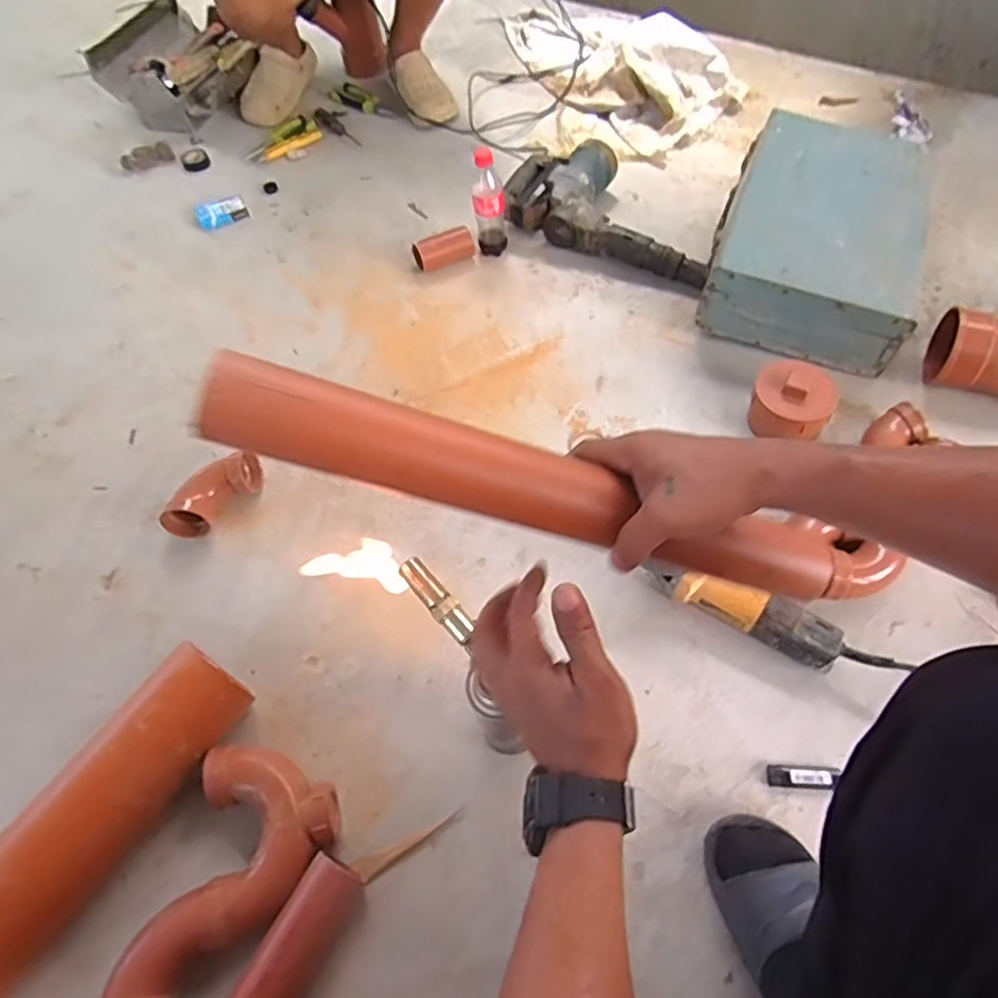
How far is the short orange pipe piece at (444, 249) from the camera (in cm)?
121.1
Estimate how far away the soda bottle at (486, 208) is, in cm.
116.7
